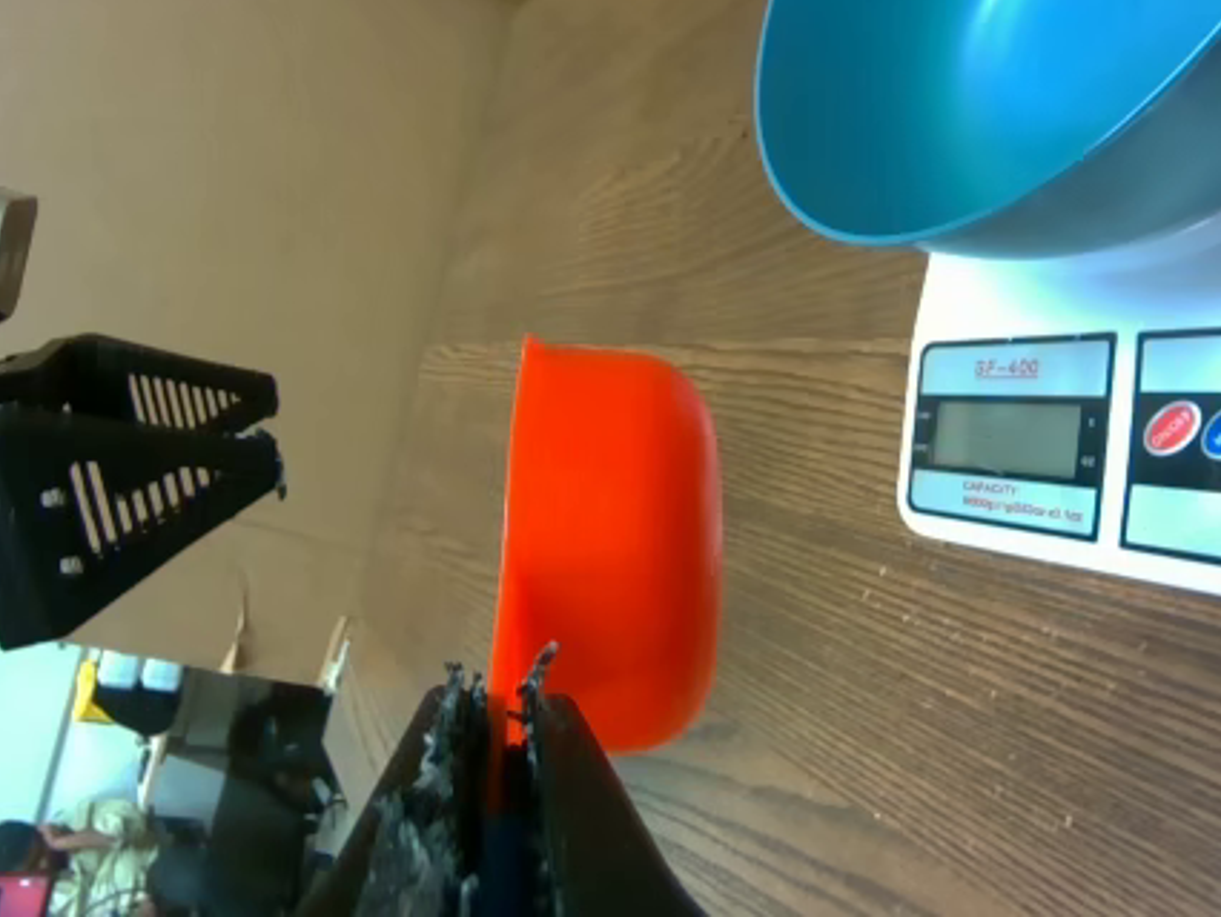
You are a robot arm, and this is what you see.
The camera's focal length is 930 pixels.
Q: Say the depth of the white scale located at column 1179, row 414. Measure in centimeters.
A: 22.8 cm
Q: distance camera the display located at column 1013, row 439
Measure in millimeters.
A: 271 mm
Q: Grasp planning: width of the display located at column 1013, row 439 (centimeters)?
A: 2.1 cm
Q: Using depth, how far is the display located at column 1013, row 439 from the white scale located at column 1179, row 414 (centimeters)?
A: 4.8 cm
